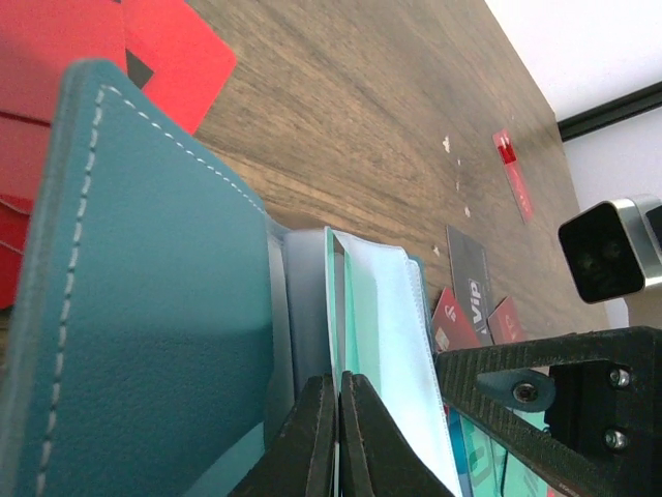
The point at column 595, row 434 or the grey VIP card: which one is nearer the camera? The point at column 595, row 434.
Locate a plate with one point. I can't answer that: there isn't a plate in the photo.
